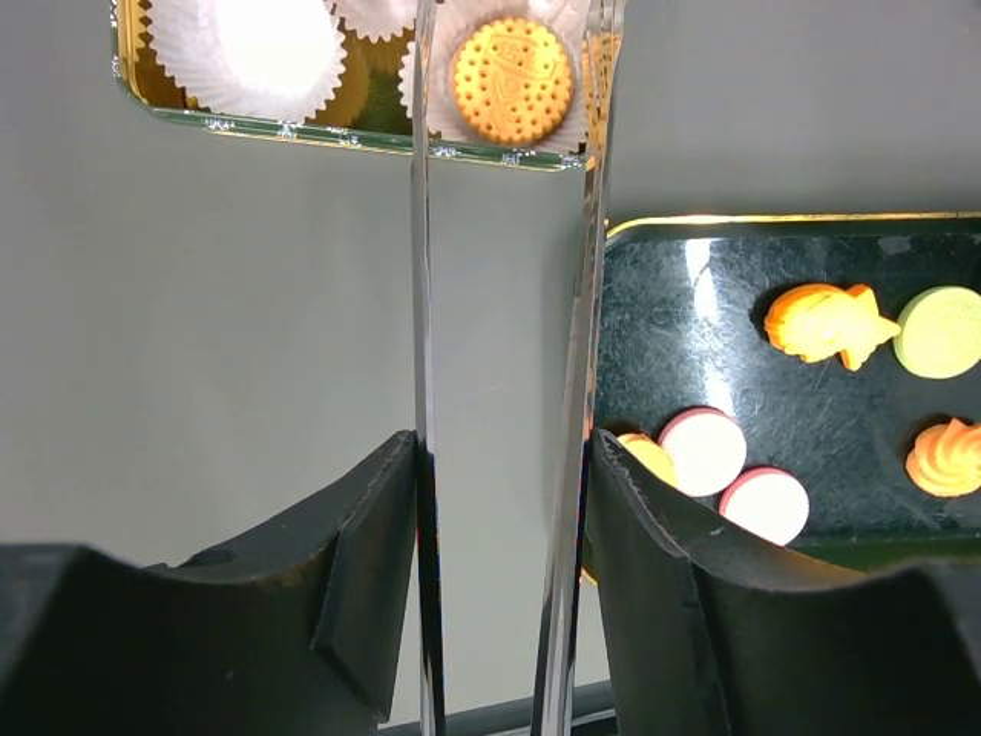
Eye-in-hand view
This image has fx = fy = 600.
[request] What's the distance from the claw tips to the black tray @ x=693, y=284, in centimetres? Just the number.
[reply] 16.6
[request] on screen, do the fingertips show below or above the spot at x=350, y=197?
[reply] below
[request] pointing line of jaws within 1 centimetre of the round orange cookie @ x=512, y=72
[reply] no
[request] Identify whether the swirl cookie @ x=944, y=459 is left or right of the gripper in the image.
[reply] right
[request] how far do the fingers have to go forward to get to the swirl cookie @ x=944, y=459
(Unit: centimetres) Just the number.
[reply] 7.5
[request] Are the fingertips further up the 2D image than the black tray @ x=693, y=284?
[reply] no
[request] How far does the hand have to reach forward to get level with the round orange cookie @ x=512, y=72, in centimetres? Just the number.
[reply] 15.9
